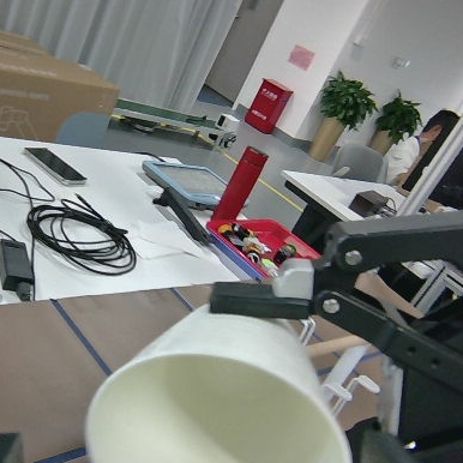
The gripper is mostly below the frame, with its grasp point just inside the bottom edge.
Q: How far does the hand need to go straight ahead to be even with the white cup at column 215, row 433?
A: About 55 millimetres.
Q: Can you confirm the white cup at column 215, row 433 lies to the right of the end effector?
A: yes
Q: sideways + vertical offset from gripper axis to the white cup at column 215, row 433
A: Right by 11 millimetres / down by 23 millimetres.
